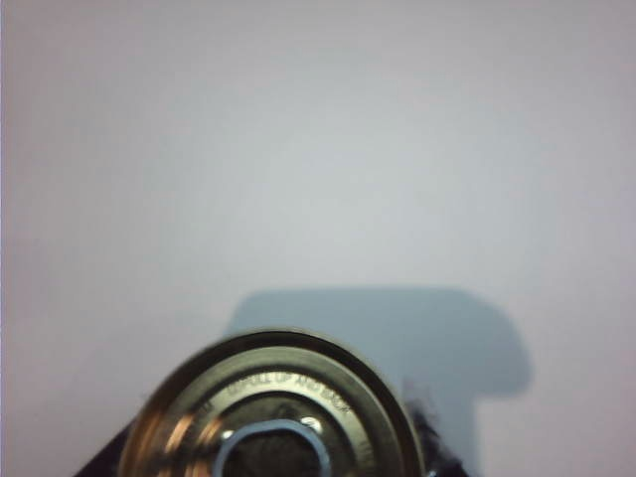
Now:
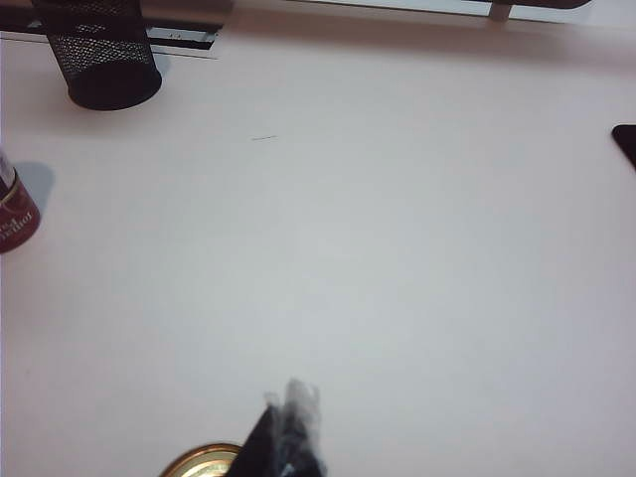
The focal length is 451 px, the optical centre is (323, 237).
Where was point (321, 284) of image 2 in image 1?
[432, 51]
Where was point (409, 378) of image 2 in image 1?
[622, 210]
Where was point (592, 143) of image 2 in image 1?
out of view
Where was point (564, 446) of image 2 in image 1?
out of view
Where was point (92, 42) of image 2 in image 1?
out of view
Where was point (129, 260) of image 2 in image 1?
[98, 40]
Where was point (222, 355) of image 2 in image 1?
[263, 187]
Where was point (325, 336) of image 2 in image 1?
[447, 143]
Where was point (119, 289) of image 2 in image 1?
[87, 88]
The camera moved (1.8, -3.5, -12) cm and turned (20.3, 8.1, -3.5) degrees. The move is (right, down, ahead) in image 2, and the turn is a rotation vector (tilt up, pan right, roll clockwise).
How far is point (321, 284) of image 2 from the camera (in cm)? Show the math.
In image 1: (432, 51)
Lens distortion: small
Corrected for the turn = (432, 51) rotated by (-20.3, -8.1, 3.5) degrees = (366, 227)
Parallax in y = 227 - 284 = -57 px
Pixels from centre = 227 - 237 = -10 px
Depth = (focal length · move down - pixels from centre · move ahead) / parallax = (451 · (-3.5) - (-10) · (-12)) / (-57) = (-1578.5 - 120) / (-57) = -1698.5 / (-57) = 29.8 cm
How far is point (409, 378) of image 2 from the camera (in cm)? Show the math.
In image 1: (622, 210)
Lens distortion: small
Corrected for the turn = (622, 210) rotated by (-20.3, -8.1, 3.5) degrees = (545, 386)
Parallax in x = 545 - 409 = 136 px
Pixels from centre = 545 - 323 = 222 px
Depth = (focal length · move right - pixels from centre · move ahead) / parallax = (451 · 1.8 - 222 · (-12)) / 136 = (811.8 - (-2664)) / 136 = 3475.8 / 136 = 25.6 cm
